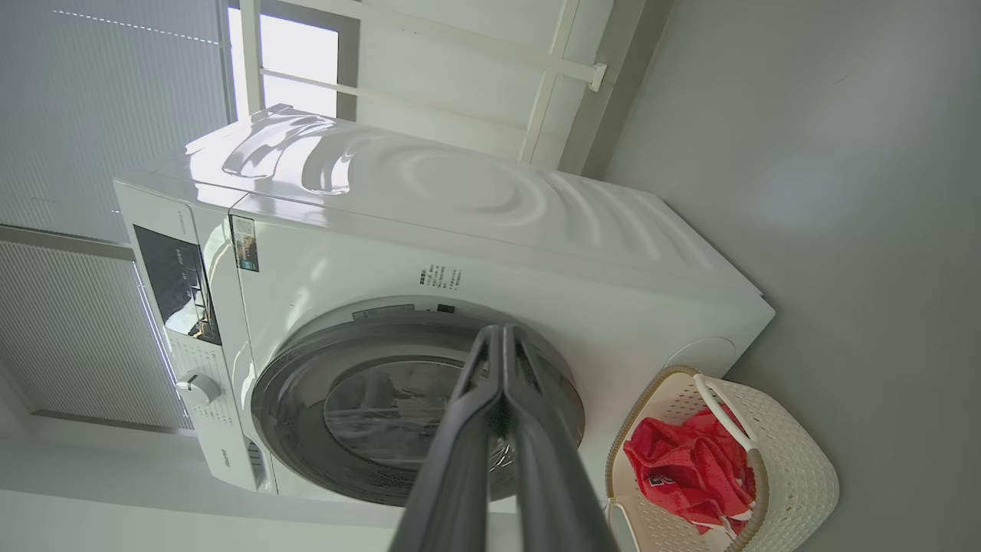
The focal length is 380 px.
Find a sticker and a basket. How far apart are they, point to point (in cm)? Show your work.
Sticker: at (243, 225), depth ≈ 41.9 cm
Basket: at (795, 474), depth ≈ 39.1 cm
Gap across the image ≈ 66.3 cm
Depth gap = 41.9 - 39.1 = 2.8 cm
Distance = √(gap across the image² + depth gap²) = √(66.3² + 2.8²) = 66.4 cm
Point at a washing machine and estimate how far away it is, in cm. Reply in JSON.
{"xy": [342, 240], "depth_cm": 43.3}
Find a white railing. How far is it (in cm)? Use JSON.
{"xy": [549, 62], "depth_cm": 118.2}
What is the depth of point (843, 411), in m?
0.440
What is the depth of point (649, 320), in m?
0.524
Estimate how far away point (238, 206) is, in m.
0.421
